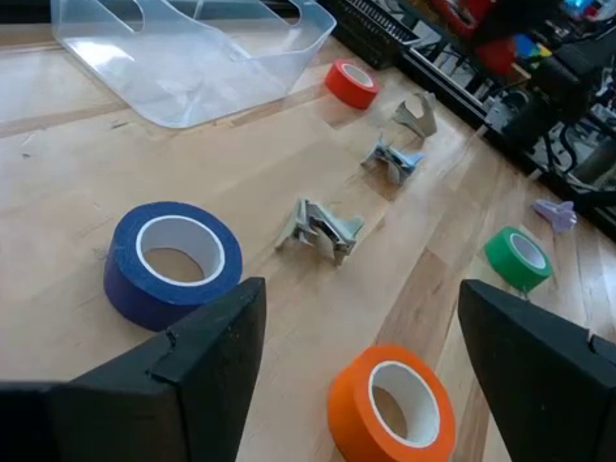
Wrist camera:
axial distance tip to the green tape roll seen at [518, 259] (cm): 26.3
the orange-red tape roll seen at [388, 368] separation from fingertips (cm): 13.3
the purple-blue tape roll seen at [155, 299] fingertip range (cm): 11.3
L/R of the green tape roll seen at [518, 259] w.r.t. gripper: right
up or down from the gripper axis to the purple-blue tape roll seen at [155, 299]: down
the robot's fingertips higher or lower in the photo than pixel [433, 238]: lower
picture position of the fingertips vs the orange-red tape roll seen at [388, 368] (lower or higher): higher
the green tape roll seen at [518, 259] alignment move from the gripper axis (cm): right 16.9, then down 10.3
